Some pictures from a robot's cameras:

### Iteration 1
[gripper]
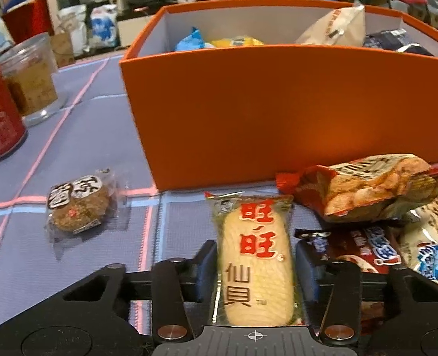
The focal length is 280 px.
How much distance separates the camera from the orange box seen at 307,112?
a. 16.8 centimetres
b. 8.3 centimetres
a


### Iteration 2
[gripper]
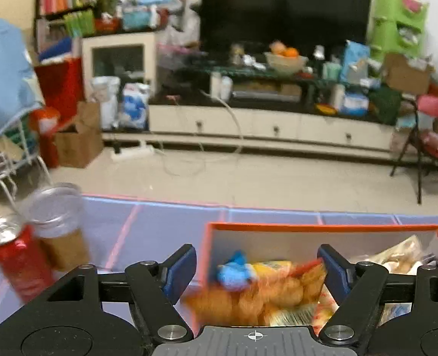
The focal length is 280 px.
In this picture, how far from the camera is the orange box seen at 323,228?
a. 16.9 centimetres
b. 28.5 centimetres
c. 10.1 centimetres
b


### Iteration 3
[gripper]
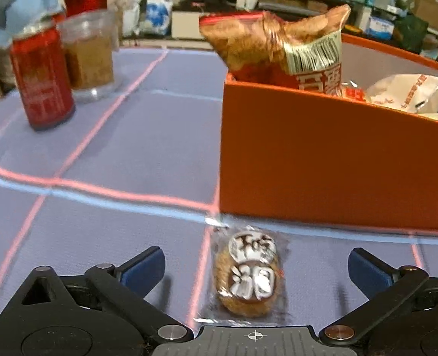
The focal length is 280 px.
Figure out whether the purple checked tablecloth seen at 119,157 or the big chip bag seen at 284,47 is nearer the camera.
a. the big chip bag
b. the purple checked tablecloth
a

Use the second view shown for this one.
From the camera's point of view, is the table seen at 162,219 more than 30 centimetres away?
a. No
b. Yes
b

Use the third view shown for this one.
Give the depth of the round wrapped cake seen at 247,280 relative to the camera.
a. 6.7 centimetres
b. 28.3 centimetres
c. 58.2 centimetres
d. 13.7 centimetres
d

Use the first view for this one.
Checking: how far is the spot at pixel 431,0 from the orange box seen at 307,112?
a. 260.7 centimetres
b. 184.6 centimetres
b

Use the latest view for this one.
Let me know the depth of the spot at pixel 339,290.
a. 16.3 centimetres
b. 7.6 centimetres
a

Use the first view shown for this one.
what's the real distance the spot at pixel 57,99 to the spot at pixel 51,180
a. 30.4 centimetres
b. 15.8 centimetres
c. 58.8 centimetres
b

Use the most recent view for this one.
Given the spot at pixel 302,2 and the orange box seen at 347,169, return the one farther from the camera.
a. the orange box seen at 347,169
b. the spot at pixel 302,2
b

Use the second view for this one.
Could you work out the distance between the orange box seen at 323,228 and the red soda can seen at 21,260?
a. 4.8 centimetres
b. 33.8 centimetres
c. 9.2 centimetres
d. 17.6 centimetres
b

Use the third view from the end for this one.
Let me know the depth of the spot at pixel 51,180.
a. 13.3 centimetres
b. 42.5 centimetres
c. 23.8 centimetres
c

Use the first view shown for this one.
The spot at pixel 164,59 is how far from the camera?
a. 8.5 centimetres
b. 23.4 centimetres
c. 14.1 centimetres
c

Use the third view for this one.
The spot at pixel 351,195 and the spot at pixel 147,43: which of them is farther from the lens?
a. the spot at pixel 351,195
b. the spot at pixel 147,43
b

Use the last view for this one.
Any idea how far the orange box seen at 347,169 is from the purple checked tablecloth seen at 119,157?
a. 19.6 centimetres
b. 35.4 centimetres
a

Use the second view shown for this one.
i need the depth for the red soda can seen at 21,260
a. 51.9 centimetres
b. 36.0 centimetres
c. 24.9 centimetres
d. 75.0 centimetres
c

